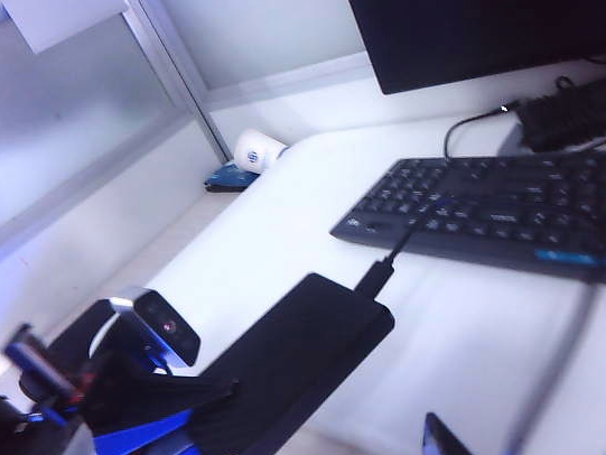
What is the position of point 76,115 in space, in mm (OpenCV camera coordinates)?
(-357, -176, 809)

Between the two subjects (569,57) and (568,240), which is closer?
(568,240)

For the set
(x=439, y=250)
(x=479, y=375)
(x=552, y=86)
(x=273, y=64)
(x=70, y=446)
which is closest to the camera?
(x=70, y=446)

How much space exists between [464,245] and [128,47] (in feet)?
2.320

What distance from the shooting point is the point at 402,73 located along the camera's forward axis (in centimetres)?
57.1

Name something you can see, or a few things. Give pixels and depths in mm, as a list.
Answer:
- portable hard drive [291, 364]: 277 mm

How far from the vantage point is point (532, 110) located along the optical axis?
51.8 cm

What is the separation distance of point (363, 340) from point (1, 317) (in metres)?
0.646

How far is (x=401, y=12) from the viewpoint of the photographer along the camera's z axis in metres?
0.524

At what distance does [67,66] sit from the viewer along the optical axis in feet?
2.617

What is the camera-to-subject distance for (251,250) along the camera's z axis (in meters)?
0.594

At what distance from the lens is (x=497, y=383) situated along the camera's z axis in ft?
1.050

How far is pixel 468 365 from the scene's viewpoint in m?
0.339

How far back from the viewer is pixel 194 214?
91.2 centimetres

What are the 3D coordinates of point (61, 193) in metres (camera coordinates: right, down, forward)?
(-0.371, -0.053, 0.789)

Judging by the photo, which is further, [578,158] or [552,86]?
[552,86]

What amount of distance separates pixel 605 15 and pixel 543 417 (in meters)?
0.329

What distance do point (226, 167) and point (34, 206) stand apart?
1.102ft
